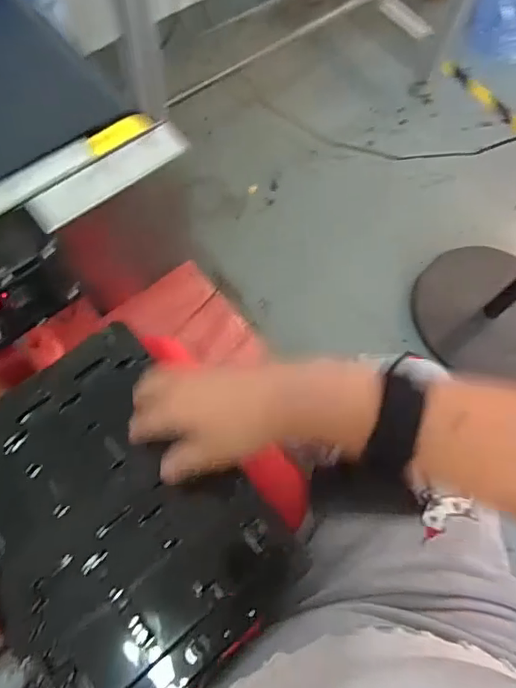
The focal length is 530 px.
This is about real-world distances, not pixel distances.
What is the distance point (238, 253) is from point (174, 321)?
1.030 ft

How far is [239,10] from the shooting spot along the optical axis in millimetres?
1432

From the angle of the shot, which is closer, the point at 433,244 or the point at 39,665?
the point at 39,665

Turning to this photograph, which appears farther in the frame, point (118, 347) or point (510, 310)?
point (510, 310)

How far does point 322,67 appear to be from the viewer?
139.2 centimetres

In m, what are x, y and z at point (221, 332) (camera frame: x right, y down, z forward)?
(-0.078, -0.026, 1.134)

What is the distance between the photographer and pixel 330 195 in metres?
1.37

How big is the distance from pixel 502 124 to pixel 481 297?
2.041ft

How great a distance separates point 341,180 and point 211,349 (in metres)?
0.59

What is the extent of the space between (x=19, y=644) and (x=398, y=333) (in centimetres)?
99.8

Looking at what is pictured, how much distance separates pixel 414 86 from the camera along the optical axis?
58.50 inches

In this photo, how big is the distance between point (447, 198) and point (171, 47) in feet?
2.63

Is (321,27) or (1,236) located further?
(321,27)

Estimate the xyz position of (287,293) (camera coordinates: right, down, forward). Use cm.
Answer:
(7.5, -13.2, 135.7)

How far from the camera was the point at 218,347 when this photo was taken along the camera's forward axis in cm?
112.1

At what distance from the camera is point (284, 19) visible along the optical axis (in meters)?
1.52

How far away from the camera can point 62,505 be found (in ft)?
1.48

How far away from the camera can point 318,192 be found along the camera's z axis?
1.36 meters

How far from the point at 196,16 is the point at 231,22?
140mm

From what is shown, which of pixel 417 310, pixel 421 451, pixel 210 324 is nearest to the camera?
pixel 421 451

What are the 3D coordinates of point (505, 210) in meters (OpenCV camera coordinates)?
(0.644, -0.351, 1.383)

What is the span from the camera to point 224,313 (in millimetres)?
1157

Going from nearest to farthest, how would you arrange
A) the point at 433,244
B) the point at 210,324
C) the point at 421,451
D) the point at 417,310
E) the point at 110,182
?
the point at 421,451
the point at 110,182
the point at 210,324
the point at 417,310
the point at 433,244
